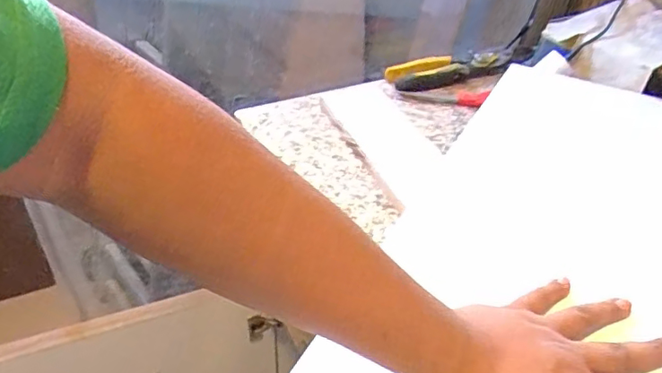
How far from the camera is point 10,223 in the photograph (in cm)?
148.2

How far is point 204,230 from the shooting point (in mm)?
276

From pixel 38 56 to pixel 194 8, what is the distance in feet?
2.717

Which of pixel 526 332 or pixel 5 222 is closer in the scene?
pixel 526 332

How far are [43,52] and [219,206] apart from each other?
10.2 centimetres

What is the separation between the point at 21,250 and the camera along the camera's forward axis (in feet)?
4.880

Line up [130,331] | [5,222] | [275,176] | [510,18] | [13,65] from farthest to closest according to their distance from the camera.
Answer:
1. [5,222]
2. [510,18]
3. [130,331]
4. [275,176]
5. [13,65]

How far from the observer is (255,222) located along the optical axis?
285mm

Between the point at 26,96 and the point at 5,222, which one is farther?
the point at 5,222

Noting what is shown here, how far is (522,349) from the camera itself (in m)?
0.349

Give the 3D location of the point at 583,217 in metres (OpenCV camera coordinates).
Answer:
(0.341, 0.042, 0.752)

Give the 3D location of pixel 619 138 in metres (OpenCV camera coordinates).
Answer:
(0.374, -0.062, 0.722)

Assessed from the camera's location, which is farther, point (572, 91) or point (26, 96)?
point (572, 91)

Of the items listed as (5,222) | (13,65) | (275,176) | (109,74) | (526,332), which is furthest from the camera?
(5,222)

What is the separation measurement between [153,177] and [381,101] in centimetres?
50.7

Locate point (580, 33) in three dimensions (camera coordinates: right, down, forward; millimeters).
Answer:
(347, -213, 774)

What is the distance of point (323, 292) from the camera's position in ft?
0.996

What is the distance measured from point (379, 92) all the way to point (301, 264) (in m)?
0.487

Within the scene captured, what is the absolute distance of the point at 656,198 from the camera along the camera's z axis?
0.692 metres

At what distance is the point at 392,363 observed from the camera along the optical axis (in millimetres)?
327

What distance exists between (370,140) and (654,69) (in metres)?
0.362

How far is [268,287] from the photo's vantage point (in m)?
0.299

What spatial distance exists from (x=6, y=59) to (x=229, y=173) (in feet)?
0.344
